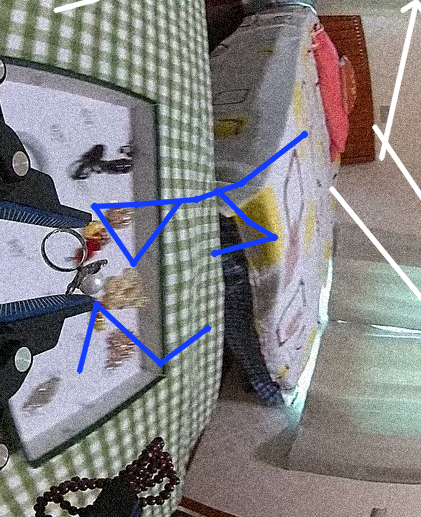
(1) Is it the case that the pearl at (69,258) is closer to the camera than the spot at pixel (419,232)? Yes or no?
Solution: yes
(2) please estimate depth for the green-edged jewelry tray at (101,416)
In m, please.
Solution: 0.29
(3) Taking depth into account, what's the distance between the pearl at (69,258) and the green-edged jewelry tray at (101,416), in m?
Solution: 0.17
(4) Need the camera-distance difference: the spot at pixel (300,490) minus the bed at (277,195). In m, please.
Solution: 0.65
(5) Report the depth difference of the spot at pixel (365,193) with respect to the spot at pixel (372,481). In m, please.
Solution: 1.23
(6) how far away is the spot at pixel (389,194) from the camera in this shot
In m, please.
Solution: 2.36
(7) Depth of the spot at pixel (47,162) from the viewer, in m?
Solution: 0.24
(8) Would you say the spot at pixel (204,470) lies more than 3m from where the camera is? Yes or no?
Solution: no
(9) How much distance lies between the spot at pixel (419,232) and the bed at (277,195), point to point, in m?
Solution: 2.00
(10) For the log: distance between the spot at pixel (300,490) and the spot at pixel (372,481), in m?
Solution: 0.39
